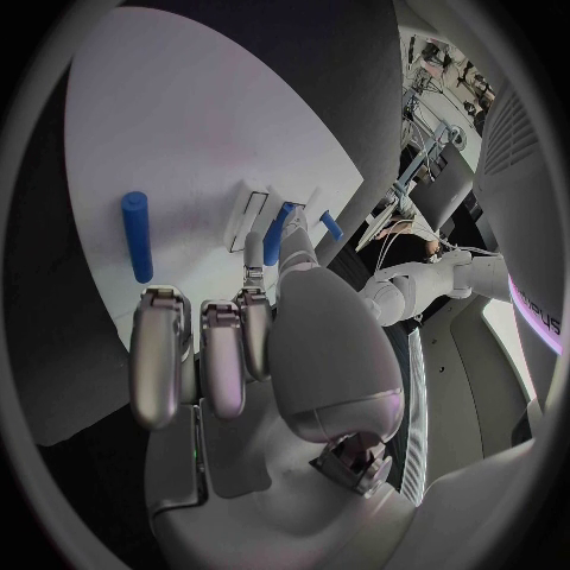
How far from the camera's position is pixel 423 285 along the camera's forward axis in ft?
1.000

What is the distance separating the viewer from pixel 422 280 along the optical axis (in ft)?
0.999

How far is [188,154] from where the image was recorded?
0.233ft

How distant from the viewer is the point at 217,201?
0.110m

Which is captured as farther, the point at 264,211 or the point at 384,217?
the point at 384,217

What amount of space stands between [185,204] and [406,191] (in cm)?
145.4

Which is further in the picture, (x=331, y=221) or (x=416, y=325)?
(x=416, y=325)

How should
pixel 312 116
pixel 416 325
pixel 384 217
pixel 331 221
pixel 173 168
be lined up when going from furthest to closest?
pixel 416 325, pixel 384 217, pixel 331 221, pixel 312 116, pixel 173 168

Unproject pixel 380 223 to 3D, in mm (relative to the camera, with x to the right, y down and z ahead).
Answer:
(970, -465, 1326)

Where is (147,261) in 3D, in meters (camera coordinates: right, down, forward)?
(-0.084, -0.011, 0.081)

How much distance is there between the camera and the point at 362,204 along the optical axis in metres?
0.420

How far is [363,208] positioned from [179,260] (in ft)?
1.728

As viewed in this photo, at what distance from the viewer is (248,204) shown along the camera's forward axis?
0.118 metres

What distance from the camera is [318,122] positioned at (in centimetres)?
11.4

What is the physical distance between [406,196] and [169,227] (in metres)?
1.502

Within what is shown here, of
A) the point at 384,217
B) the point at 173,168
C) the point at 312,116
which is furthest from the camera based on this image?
the point at 384,217

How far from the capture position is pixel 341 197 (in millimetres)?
264

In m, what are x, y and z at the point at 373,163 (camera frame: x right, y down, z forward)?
(0.190, -0.197, 0.257)

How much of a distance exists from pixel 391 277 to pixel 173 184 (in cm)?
42.1

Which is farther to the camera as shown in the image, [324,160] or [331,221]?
[331,221]

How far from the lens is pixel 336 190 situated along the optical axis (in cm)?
23.1

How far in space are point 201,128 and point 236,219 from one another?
6.7 cm

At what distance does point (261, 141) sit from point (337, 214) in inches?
10.16
